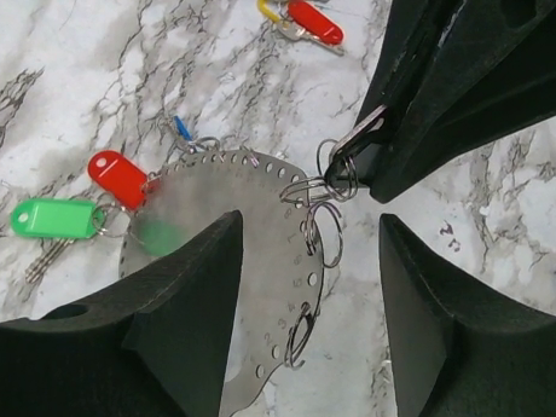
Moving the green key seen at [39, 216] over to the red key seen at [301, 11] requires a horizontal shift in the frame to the right.
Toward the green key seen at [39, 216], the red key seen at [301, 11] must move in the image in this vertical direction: down.
